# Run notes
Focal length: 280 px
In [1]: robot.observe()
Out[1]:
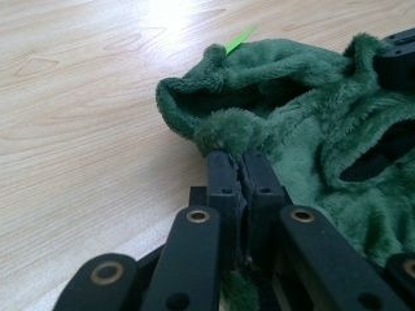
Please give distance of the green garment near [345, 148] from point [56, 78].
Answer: 0.205 m
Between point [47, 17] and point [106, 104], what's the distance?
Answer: 0.112 m
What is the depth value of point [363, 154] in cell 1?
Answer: 0.155 m
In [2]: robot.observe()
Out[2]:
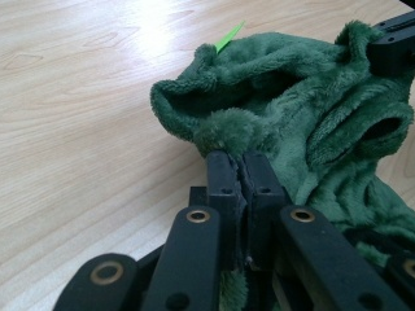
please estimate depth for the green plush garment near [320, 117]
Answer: 0.154 m
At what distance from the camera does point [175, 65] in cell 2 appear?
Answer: 0.270 m
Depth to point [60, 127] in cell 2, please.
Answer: 0.213 m
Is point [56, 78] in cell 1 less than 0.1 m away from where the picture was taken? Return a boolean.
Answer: False
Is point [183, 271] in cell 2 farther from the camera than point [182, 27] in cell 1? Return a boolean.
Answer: False
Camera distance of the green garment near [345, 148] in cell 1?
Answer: 0.149 m
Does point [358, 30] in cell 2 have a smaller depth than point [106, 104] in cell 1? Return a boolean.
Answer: True
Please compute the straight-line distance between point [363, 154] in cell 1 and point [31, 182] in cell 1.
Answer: 0.194 m
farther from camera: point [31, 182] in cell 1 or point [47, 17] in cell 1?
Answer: Point [47, 17] in cell 1
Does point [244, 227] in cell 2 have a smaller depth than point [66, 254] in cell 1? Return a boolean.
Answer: True
